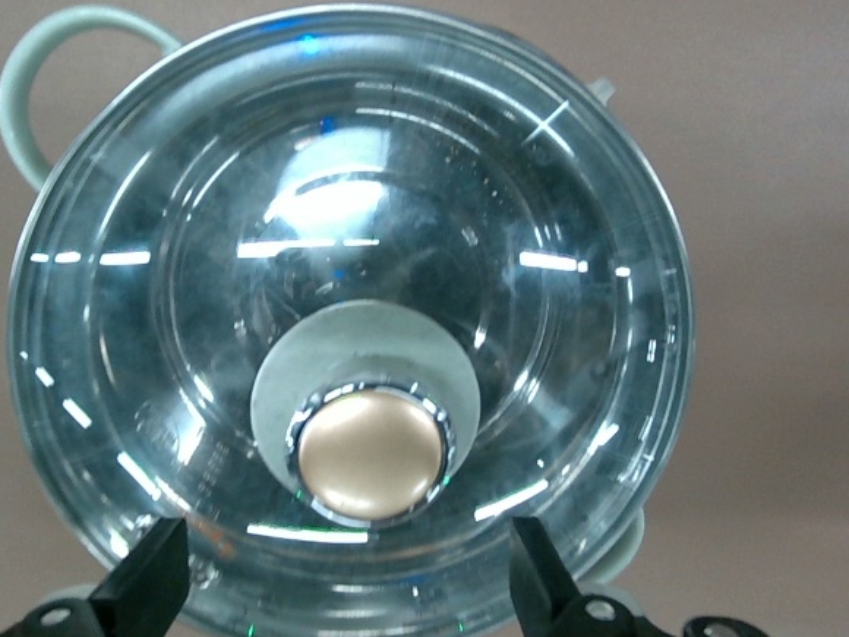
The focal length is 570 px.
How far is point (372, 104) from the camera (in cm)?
20.6
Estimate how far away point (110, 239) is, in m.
0.20
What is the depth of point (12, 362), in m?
0.19
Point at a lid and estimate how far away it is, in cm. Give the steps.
Pixel: (316, 160)
Endpoints: (10, 330), (691, 330)
Size in the image = 691 - 10 = 681 px
Physical size: about 24.7 cm
Depth = focal length * physical size / size in the image = 570 * 24.7 / 681 = 20.7 cm
